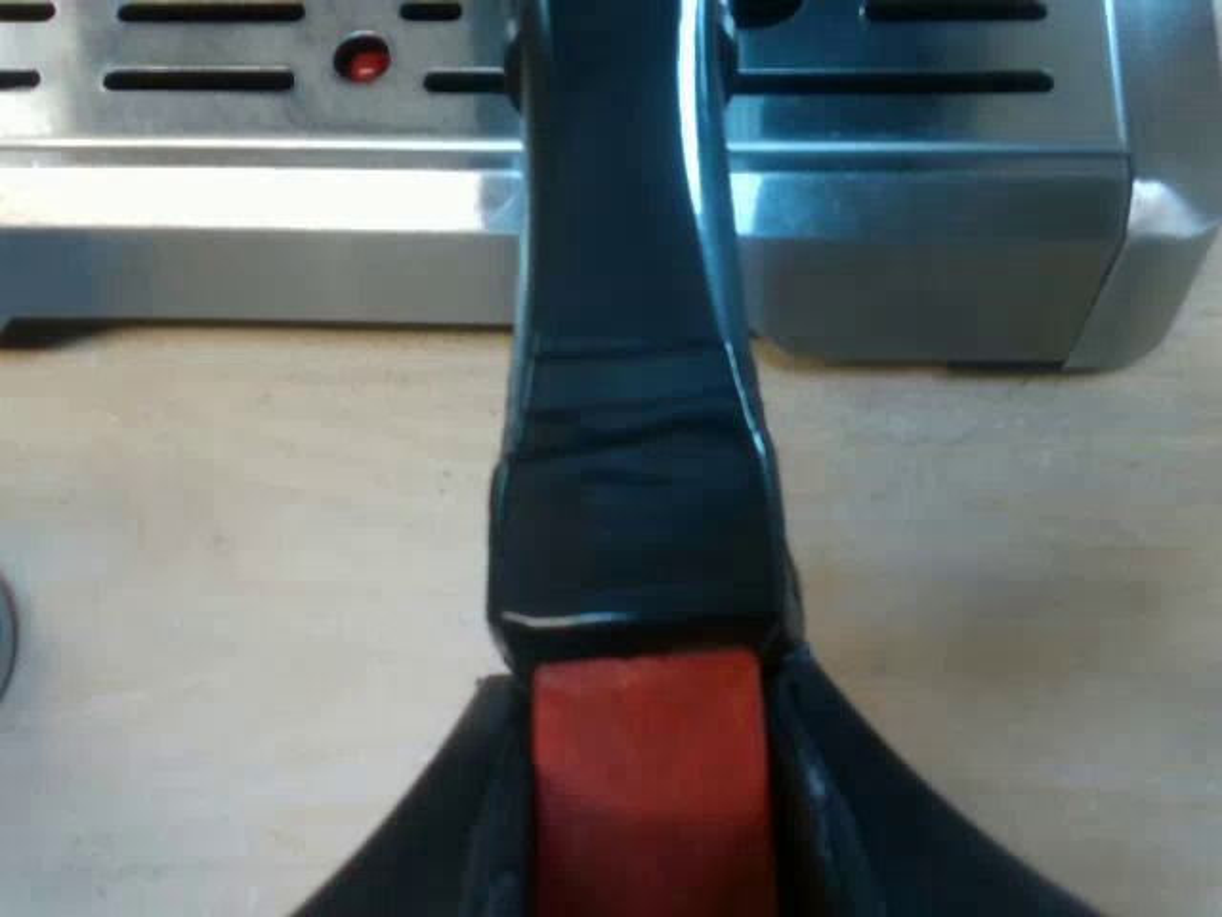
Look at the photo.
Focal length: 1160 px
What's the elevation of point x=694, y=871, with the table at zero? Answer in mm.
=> 147 mm
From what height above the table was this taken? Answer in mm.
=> 242 mm
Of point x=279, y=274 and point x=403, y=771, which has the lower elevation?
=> point x=403, y=771
